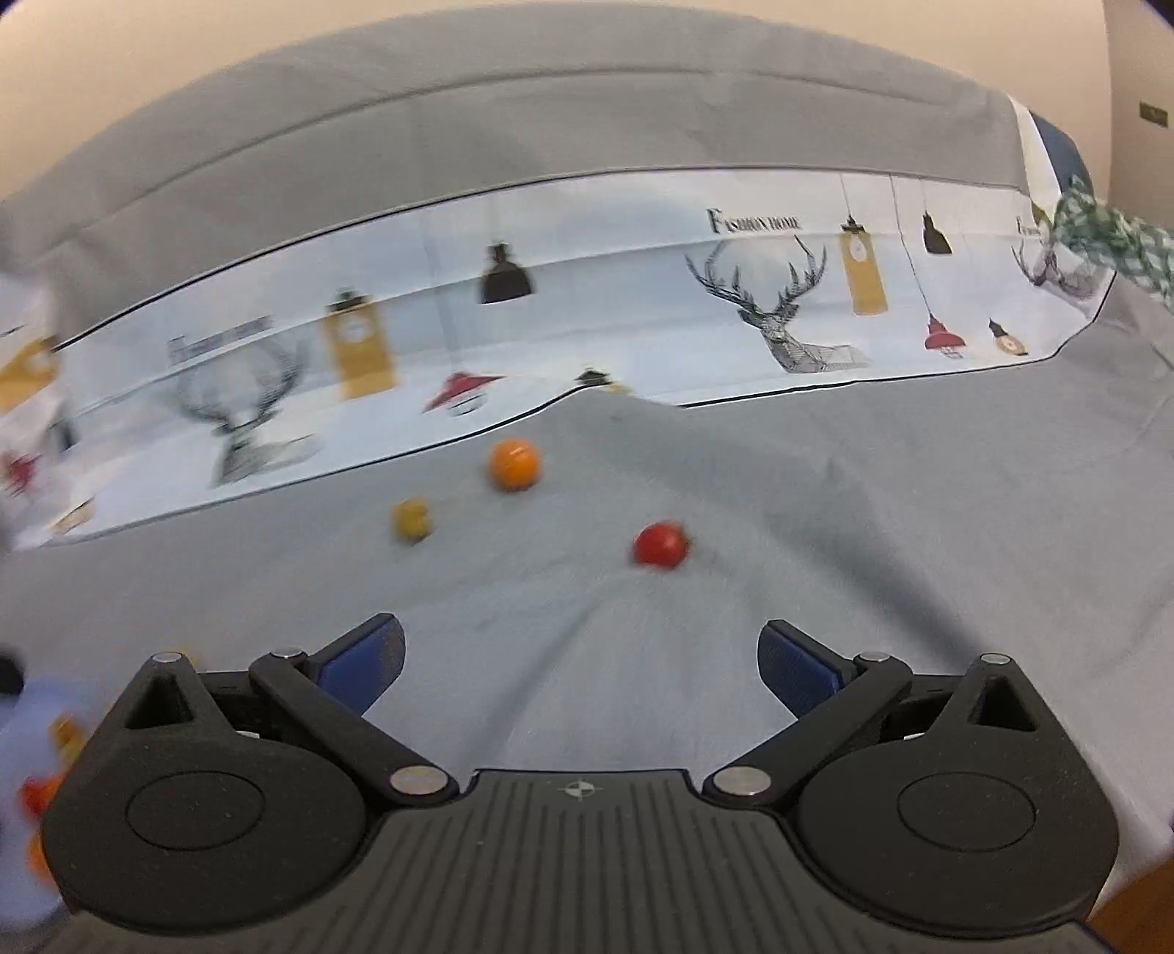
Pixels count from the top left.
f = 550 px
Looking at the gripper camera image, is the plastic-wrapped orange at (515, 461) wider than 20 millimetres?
Yep
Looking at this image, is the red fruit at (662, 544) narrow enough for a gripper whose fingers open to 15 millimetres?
Nope
